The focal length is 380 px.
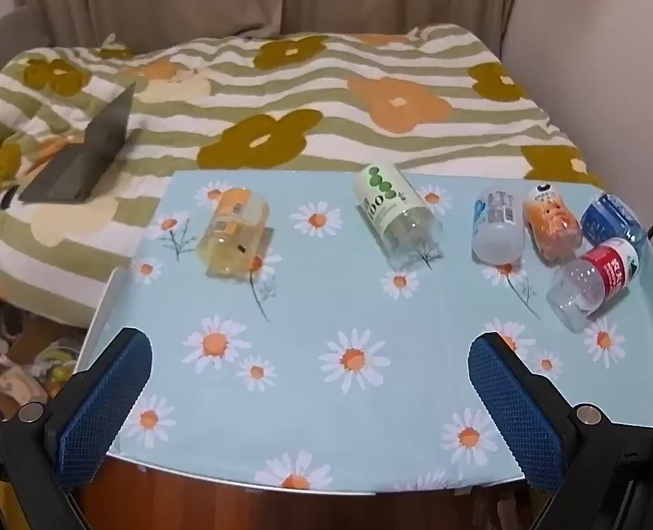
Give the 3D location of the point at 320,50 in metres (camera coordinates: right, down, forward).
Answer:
(-0.013, -0.694, 1.088)

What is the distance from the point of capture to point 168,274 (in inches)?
15.87

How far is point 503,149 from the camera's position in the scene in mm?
697

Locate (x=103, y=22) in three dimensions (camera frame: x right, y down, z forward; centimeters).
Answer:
(-102.7, -108.8, 124.8)

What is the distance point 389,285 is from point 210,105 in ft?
2.804

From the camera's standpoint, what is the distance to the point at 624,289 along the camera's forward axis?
37.9cm

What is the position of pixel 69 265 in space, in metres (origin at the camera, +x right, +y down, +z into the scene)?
(-0.566, 0.015, 0.698)

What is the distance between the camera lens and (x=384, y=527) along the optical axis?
81.7 centimetres

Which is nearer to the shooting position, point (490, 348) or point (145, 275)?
point (490, 348)

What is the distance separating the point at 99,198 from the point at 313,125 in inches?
21.10

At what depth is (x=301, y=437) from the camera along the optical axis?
0.982 feet

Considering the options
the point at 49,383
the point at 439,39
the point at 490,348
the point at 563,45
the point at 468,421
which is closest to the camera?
the point at 490,348

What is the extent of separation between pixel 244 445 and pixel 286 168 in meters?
0.586

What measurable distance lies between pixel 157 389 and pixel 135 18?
1.672 metres

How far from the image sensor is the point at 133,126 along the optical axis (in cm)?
92.7

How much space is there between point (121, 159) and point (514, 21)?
1525mm

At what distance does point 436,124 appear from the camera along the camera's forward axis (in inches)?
35.39

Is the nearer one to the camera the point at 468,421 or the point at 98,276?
the point at 468,421

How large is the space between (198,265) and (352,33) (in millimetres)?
1412

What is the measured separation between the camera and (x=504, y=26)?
1.236 meters

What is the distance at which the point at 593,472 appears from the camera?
0.052 m

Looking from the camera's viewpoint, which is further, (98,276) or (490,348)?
(98,276)

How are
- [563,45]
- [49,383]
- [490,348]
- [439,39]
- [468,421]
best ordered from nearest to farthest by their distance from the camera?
[490,348] → [468,421] → [49,383] → [563,45] → [439,39]
